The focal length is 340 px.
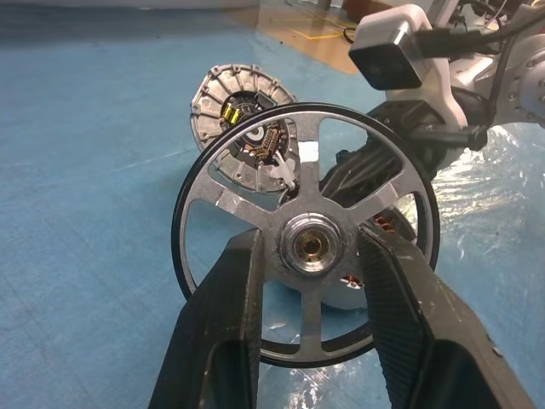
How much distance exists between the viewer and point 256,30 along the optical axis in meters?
0.692

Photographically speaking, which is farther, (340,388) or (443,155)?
(443,155)

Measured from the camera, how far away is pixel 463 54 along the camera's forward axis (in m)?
0.185

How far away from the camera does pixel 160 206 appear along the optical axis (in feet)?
0.775

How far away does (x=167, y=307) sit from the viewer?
17.9 centimetres

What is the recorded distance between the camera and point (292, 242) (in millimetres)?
99

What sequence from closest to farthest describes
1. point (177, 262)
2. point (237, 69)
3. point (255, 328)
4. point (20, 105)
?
point (255, 328), point (177, 262), point (237, 69), point (20, 105)

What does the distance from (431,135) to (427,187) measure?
0.374 ft

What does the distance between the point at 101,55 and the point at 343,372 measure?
455mm

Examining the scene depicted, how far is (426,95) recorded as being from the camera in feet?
0.691

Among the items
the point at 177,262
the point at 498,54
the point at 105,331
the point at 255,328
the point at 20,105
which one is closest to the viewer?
the point at 255,328

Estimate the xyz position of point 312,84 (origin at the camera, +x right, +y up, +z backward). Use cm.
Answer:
(5.8, 19.2, -50.8)

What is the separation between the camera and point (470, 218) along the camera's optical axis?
307 mm

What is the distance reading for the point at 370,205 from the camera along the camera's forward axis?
0.101 m

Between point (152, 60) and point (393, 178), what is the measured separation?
1.455 ft

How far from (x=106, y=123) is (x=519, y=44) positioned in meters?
0.332

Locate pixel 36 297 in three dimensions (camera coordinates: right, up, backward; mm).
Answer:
(-121, -45, -167)

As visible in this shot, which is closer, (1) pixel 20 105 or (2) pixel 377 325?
(2) pixel 377 325

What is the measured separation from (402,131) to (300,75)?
0.365 m

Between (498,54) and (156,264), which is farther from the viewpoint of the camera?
(498,54)

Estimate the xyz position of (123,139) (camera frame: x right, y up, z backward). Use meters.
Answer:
(-0.132, 0.062, -0.289)

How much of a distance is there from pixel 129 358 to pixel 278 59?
53.8cm

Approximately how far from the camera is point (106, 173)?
25.1cm
